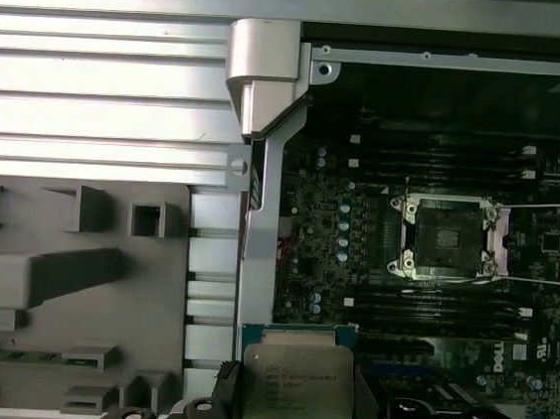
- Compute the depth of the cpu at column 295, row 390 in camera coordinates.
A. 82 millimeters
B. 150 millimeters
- B.
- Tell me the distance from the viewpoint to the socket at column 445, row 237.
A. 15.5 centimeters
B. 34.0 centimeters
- B.
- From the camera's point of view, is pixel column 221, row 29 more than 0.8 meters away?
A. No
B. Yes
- A.
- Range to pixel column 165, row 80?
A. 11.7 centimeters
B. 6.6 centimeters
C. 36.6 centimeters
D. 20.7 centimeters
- C.
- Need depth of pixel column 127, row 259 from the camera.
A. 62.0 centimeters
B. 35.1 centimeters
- B.
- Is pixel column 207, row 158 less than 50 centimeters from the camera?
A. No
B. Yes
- B.
